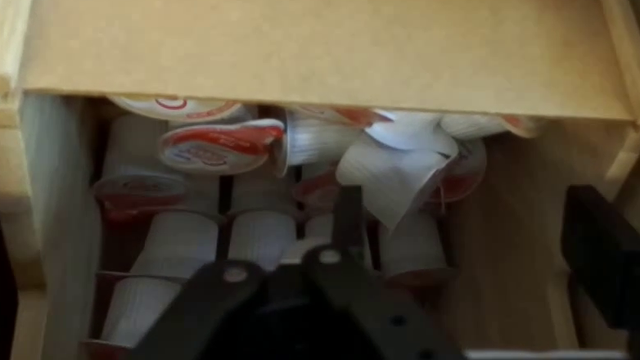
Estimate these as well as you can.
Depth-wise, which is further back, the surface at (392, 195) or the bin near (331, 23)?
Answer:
surface at (392, 195)
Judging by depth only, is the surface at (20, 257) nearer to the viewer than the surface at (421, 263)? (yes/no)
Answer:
Yes
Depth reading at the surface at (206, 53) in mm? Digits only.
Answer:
138
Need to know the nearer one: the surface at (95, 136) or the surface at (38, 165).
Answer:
surface at (38, 165)
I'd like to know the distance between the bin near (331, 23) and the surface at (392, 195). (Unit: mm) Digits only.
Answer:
71
